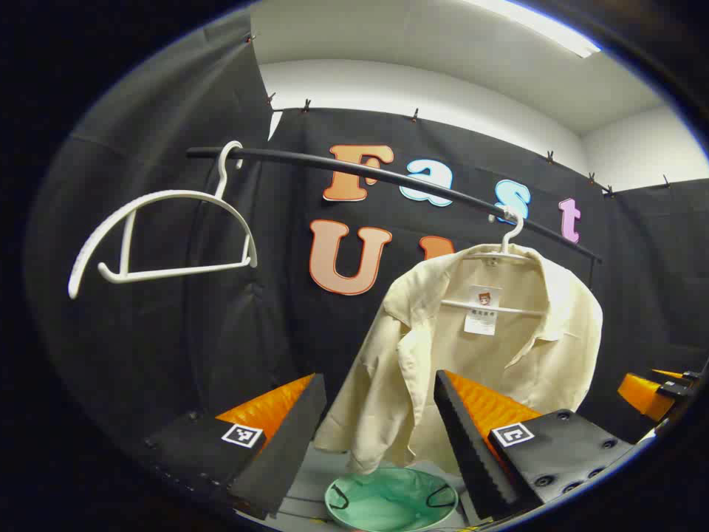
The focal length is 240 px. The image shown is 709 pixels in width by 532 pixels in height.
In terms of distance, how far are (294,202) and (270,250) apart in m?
0.252

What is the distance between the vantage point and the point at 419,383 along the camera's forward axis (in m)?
0.328

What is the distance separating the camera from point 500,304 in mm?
316

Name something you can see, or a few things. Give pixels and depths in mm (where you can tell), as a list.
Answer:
- green laundry hamper (391, 502)
- cream shirt (491, 347): 315 mm
- black rail (387, 177): 282 mm
- white hanger (504, 244)

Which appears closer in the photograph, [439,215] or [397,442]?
[397,442]

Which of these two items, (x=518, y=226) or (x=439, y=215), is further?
(x=439, y=215)

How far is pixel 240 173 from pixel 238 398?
1032 mm

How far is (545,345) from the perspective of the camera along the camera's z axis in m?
0.266

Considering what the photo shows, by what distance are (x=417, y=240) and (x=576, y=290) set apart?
0.634 m

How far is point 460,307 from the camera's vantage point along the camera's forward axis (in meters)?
0.345

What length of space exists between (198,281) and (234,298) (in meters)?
0.208

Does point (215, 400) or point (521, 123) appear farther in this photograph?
point (521, 123)

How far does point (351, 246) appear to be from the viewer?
2.968 feet

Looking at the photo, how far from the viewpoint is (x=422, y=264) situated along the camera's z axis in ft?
1.276

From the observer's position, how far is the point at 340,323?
0.937 m

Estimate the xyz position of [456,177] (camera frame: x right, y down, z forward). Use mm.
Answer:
(426, -435, 880)

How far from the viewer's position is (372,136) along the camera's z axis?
929 mm

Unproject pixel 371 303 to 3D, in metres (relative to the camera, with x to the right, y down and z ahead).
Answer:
(0.064, 0.166, 0.910)
